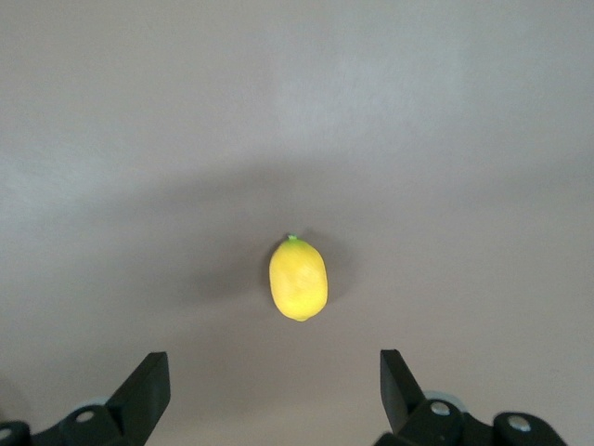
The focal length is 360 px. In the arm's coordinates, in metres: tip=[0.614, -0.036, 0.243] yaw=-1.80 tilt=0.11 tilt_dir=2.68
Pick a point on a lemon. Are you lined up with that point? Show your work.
Lemon: pixel (298, 268)
Where the gripper would land: (292, 229)
Offset right in the picture ≈ 0.008 m
Offset up in the picture ≈ -0.028 m
Picture right, in the arm's axes = (cos(yaw), sin(yaw)) = (cos(-1.80), sin(-1.80)) = (-0.227, -0.974)
Picture up, in the arm's axes = (-sin(yaw), cos(yaw)) = (0.974, -0.227)
Move = offset right × picture right + offset up × picture up = 0.008 × (-0.227, -0.974) + (-0.028) × (0.974, -0.227) = (-0.029, -0.001) m
Target = tip + move = (0.614, -0.036) + (-0.029, -0.001) = (0.585, -0.037) m
Distance to move = √((-0.029)² + (-0.001)²) = 0.029 m
Lined up (within 0.02 m)? 0.029 ≥ 0.02, so no
